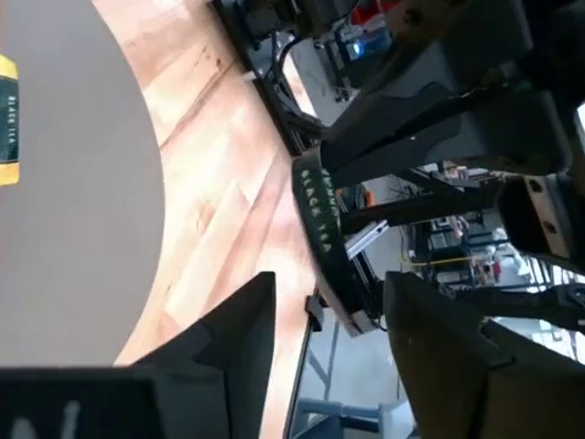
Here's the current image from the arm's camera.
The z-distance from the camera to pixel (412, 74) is 12 cm.
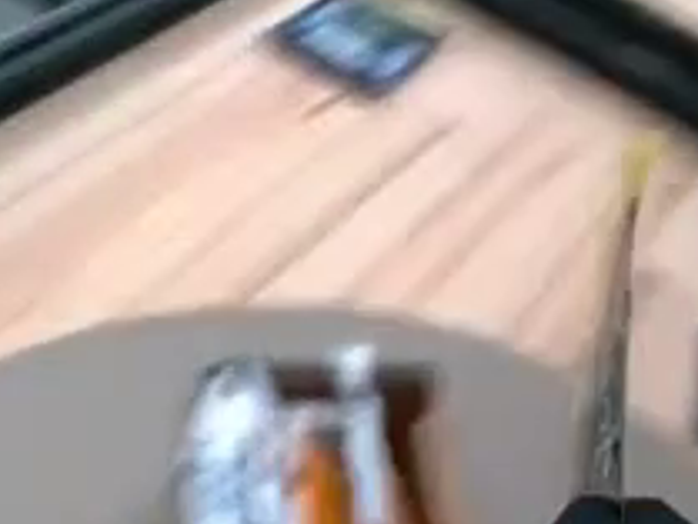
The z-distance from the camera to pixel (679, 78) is 58 cm.
